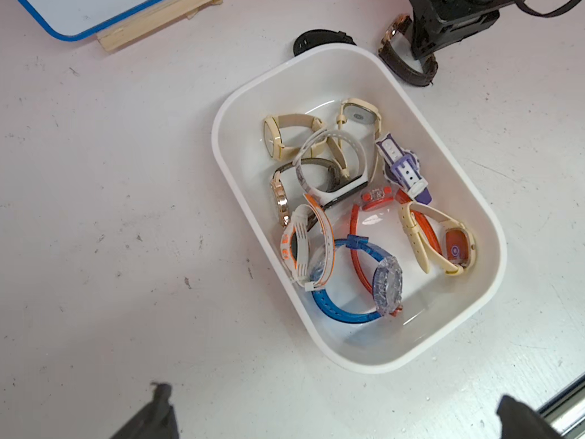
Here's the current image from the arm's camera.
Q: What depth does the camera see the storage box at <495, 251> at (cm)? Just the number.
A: 27.6
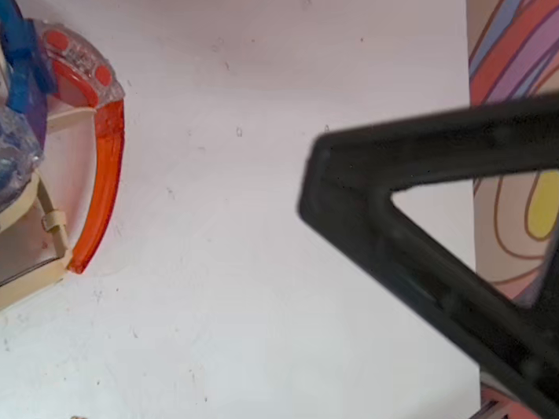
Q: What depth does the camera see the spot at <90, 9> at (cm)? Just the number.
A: 24.2
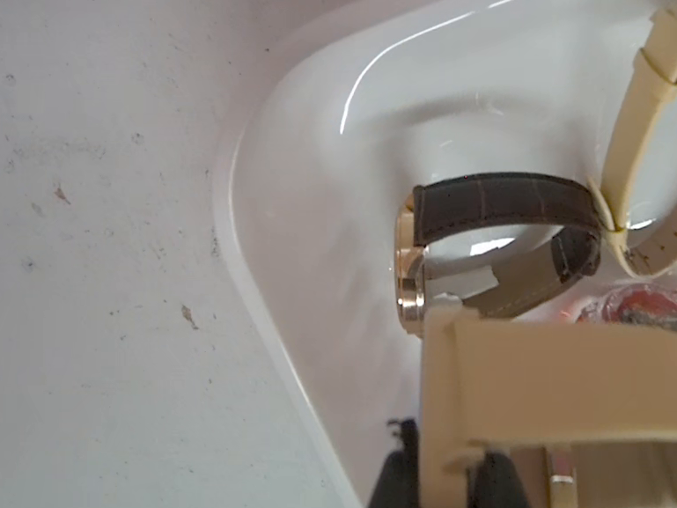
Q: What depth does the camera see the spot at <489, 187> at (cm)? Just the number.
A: 16.6
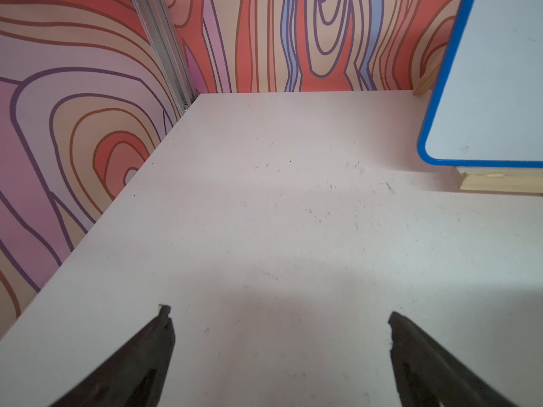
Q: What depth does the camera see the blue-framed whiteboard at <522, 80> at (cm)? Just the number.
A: 14.5
